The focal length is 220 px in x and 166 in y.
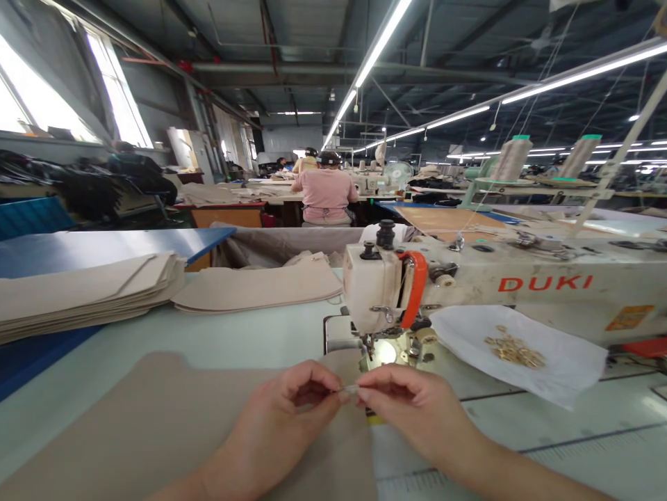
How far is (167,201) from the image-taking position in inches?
139.12

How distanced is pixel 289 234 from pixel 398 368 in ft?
2.976

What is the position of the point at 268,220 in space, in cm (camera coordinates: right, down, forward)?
(-47.9, -30.2, 175.4)

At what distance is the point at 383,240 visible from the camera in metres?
0.232

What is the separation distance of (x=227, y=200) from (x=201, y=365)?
5.525 ft

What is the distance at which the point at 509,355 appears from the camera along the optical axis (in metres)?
0.301

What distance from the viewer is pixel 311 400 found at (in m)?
0.234

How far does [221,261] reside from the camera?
1076mm

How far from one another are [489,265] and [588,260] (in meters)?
0.117

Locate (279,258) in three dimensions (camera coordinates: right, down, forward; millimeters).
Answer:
(-245, 45, 1094)

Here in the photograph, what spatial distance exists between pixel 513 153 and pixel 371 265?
0.531 metres

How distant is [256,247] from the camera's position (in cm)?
109.2

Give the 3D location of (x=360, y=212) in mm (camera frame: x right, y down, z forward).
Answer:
(273, -494, 2144)

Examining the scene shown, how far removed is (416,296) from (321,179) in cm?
149.5

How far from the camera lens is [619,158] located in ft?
1.368

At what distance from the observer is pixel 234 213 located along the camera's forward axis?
5.408ft

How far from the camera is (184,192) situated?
1.652 metres
